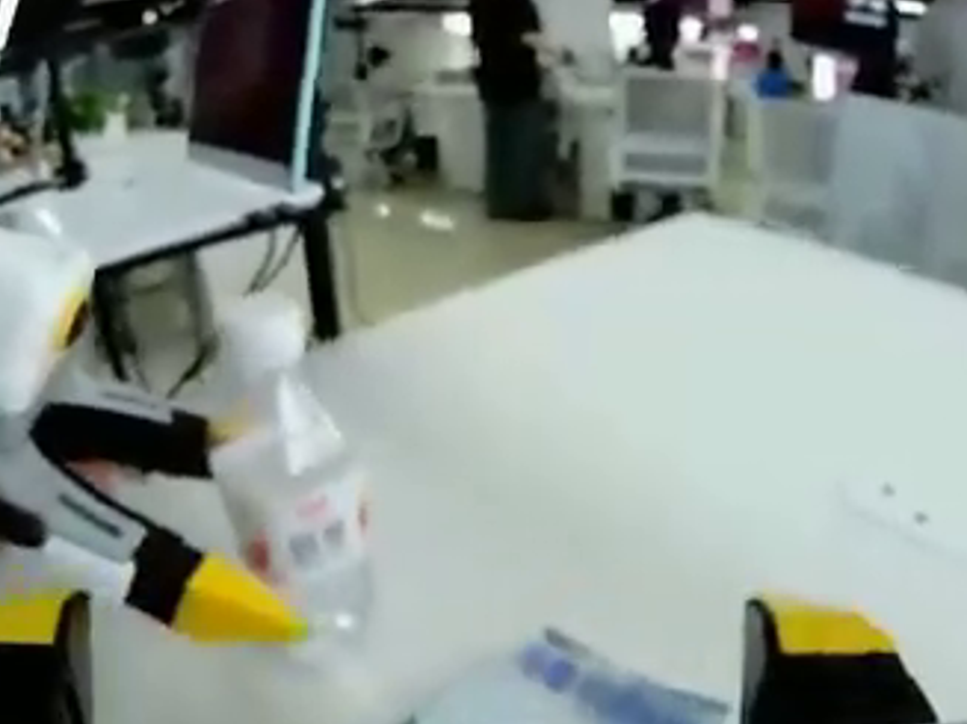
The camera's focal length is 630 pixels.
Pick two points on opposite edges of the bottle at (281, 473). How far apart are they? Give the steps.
Actual size ≈ 5.3 cm
Edge pixels: (223, 494), (349, 450)
Size in pixels = √((349 − 223)² + (494 − 450)²) = 133 px
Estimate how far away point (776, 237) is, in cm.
84.2
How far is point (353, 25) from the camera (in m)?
4.68
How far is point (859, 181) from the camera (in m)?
0.91
